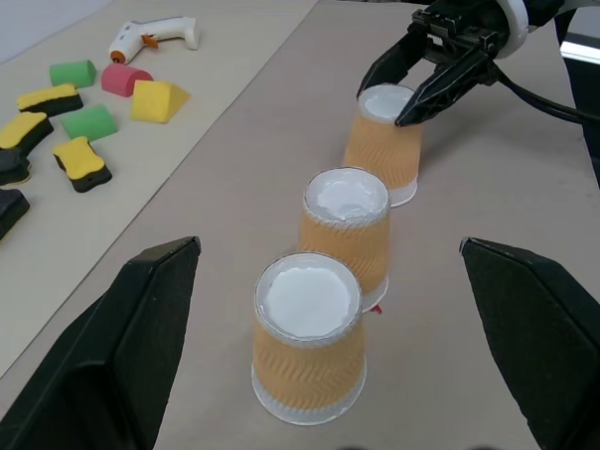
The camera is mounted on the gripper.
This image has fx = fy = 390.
Question: From this vantage point, how far off is the point at (261,141)? A rough figure will do.
Answer: Roughly 0.42m from the viewpoint.

Question: what is distance of the point at (188,240) to the camera
A rough figure will do.
Answer: About 0.10m from the camera.

Question: Please determine how far apart the point at (392,55) and the point at (188,240) are. A rough figure will do.
Answer: 0.29m

Question: What distance separates the point at (331,219) from the camera? A rough figure will do.
Answer: That's 0.22m.

Question: Relative to the camera, is the point at (426,41) nearer than the point at (549,306)? True or false?
Answer: false

Question: In terms of distance to the camera, which is greater: the point at (90,5) or the point at (392,55)?
Answer: Looks like the point at (90,5).

Question: How far are the point at (261,141) and the point at (90,5) from each other? A rough figure will do.
Answer: roughly 0.59m

